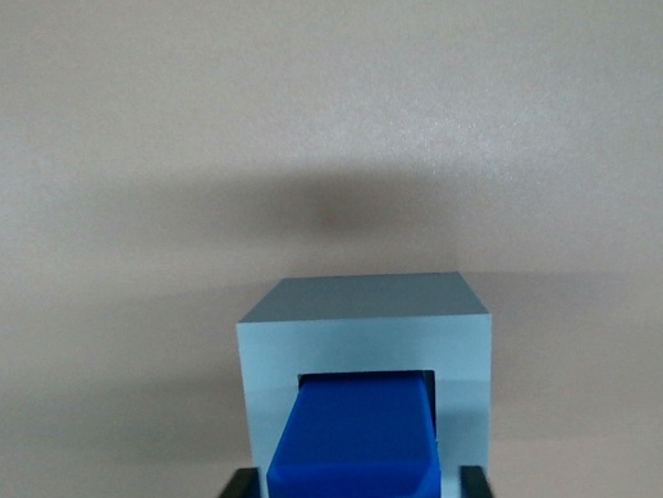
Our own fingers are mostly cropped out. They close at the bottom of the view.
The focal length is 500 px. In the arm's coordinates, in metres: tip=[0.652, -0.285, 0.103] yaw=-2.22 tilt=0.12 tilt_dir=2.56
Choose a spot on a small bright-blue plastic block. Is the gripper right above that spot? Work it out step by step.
Small bright-blue plastic block: at (353, 476)
Spot straight below the gripper: (363, 474)
Gap right in the image: about -0.002 m
Gap up in the image: about 0.014 m
Image right, in the arm's axes = (cos(yaw), sin(yaw)) = (cos(-2.22), sin(-2.22)) = (-0.605, -0.797)
Image up, in the arm's axes = (-sin(yaw), cos(yaw)) = (0.797, -0.605)
Move = gap right * image right + gap up * image up = -0.002 * (-0.605, -0.797) + 0.014 * (0.797, -0.605) = (0.012, -0.007) m
Goal = tip + move = (0.652, -0.285) + (0.012, -0.007) = (0.664, -0.292) m
Length of the move = sqrt(0.012^2 + (-0.007)^2) = 0.014 m
Lined up (within 0.02 m)? 0.014 < 0.02, so yes
